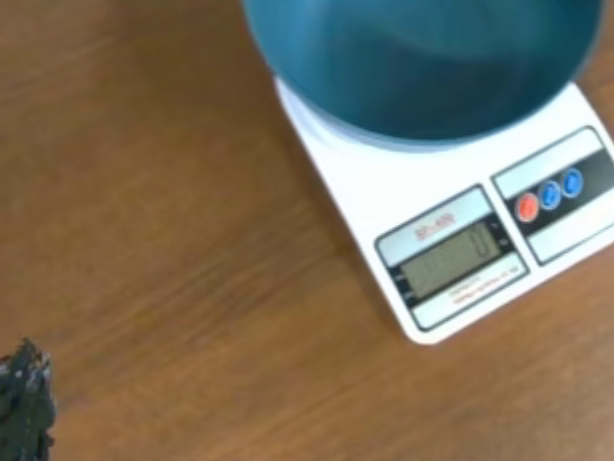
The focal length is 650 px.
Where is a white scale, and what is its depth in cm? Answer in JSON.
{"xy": [477, 216], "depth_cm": 35.1}
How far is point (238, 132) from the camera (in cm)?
38.5
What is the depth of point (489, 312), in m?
0.356
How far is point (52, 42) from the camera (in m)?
0.401
